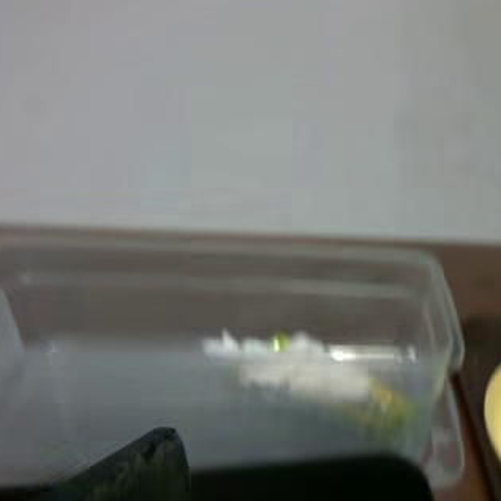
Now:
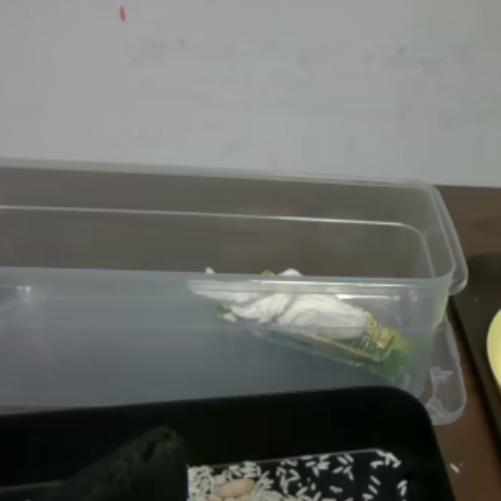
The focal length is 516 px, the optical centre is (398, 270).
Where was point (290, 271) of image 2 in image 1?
[299, 334]
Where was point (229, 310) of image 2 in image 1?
[245, 377]
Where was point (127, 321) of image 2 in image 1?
[152, 391]
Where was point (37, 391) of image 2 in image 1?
[65, 454]
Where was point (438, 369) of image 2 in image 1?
[438, 430]
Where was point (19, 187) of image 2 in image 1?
[53, 259]
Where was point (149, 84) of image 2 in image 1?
[169, 152]
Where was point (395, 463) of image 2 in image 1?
out of view
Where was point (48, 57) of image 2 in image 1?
[78, 129]
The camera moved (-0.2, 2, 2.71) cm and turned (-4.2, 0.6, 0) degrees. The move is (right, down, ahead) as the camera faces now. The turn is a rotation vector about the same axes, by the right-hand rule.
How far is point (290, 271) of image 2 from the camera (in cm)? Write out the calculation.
Match in image 1: (299, 334)
Lens distortion: small
With the camera's turn undone = (299, 334) rotated by (4.2, -0.6, 0) degrees = (294, 296)
Disparity in y = 296 − 271 = 25 px
Pixels from centre = 296 − 270 = 26 px
Depth = (focal length × move down − pixels from centre × move ahead) ÷ disparity = (516 × 2 − 26 × 2.71) ÷ 25 = (1032 − 70.46) ÷ 25 = 961.54 ÷ 25 = 38.5 cm
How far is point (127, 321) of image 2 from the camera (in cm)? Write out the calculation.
Match in image 1: (152, 391)
Lens distortion: small
With the camera's turn undone = (152, 391) rotated by (4.2, -0.6, 0) degrees = (149, 352)
Disparity in y = 352 − 321 = 31 px
Pixels from centre = 352 − 270 = 82 px
Depth = (focal length × move down − pixels from centre × move ahead) ÷ disparity = (516 × 2 − 82 × 2.71) ÷ 31 = (1032 − 222.22) ÷ 31 = 809.78 ÷ 31 = 26.1 cm
